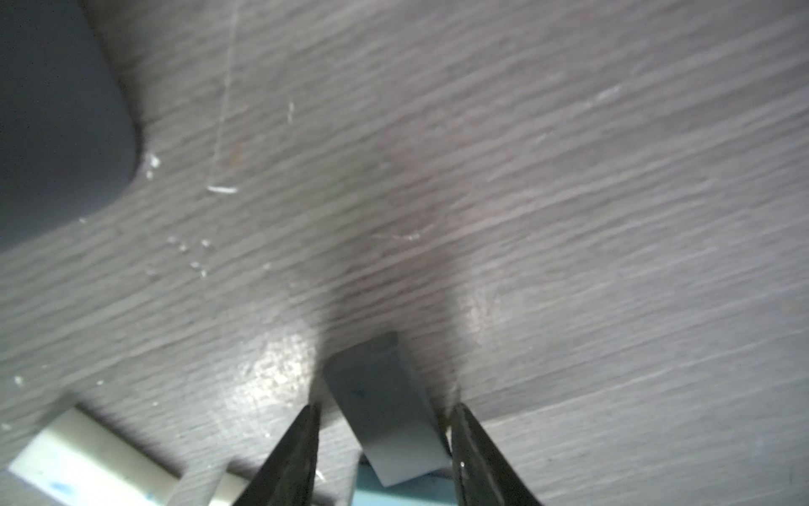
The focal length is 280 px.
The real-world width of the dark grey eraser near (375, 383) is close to 2.5 centimetres.
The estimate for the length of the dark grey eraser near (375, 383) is 4.6 centimetres.
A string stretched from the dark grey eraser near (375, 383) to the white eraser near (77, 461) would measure 10.2 centimetres.
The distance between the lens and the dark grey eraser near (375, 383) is 8.5 centimetres.
